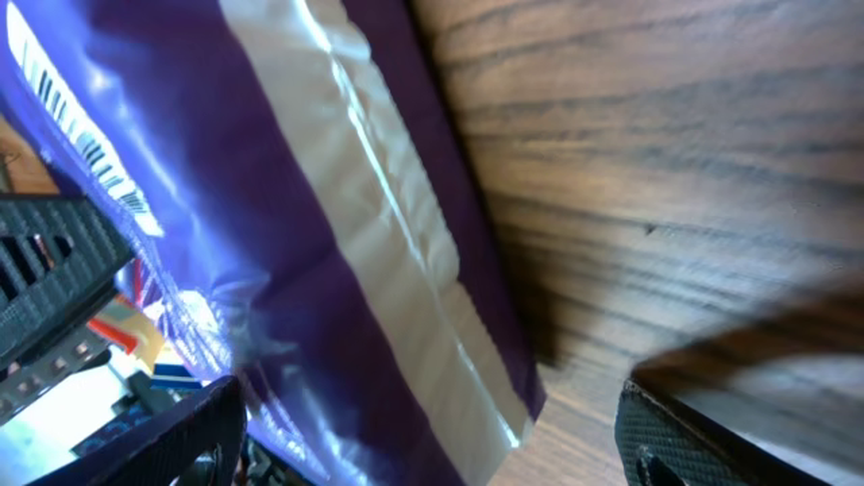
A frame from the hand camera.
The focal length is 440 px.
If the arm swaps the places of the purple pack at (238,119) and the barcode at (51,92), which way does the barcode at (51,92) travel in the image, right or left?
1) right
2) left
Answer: 1) right
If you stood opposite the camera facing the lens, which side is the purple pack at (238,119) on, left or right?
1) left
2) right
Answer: 2) right
